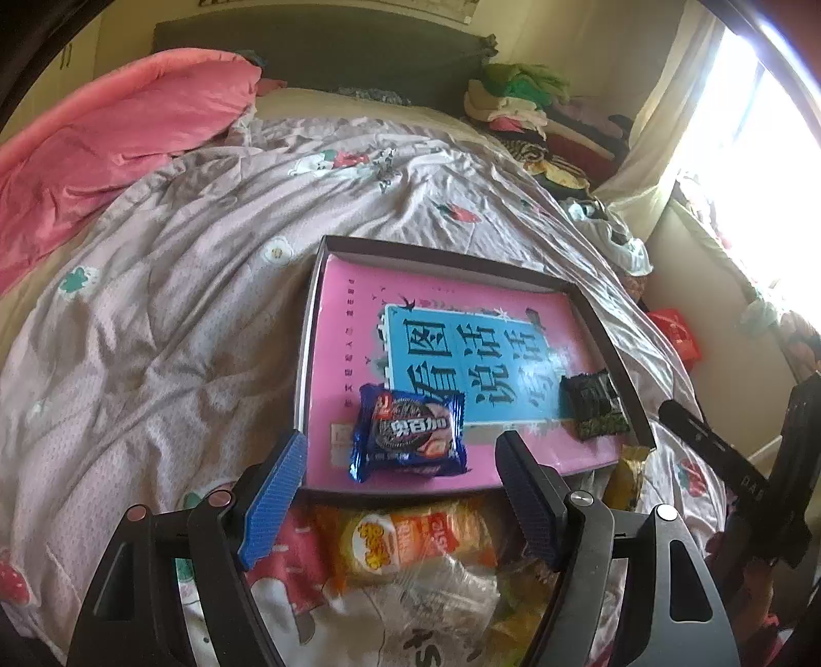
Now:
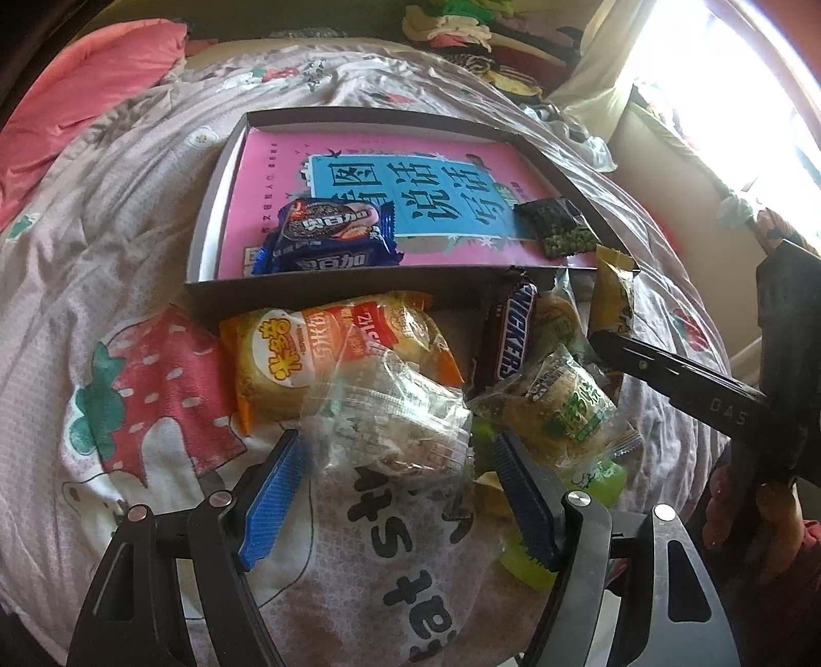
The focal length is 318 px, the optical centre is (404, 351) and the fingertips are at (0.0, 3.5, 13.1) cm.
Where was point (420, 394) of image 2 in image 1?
[468, 586]
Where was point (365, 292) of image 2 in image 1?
[438, 500]
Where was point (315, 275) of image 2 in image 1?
[405, 494]
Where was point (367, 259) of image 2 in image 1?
[441, 468]
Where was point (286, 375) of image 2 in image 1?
[377, 566]
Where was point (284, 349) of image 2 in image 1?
[377, 547]
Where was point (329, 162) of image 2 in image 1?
[404, 318]
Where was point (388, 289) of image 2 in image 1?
[455, 498]
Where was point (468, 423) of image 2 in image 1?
[496, 601]
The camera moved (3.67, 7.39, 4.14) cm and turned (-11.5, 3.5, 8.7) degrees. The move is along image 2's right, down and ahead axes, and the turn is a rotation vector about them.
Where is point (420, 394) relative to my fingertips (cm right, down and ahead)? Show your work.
In image 1: (468, 586)
Lens distortion: too large to triangulate
Depth by eye ~ 10.7 cm
Right of the camera = (x - centre x) * depth / focal length = (420 - 404) * 10.7 / 318 = 0.5 cm
Down from the camera = (y - centre y) * depth / focal length = (394 - 351) * 10.7 / 318 = 1.4 cm
Offset = (right, down, depth) - fingertips = (0.5, 1.4, 10.7) - (0.0, 3.5, 13.1) = (0.5, -2.1, -2.4) cm
Would the fingertips close on that exact spot? no
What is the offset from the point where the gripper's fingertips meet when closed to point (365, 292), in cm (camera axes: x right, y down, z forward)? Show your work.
In image 1: (438, 500)
Lens distortion: too large to triangulate
Depth by eye ~ 14.0 cm
Right of the camera = (x - centre x) * depth / focal length = (365 - 404) * 14.0 / 318 = -1.7 cm
Down from the camera = (y - centre y) * depth / focal length = (292 - 351) * 14.0 / 318 = -2.6 cm
Offset = (right, down, depth) - fingertips = (-1.7, -2.6, 14.0) - (0.0, 3.5, 13.1) = (-1.7, -6.1, 0.9) cm
Would the fingertips close on that exact spot? no
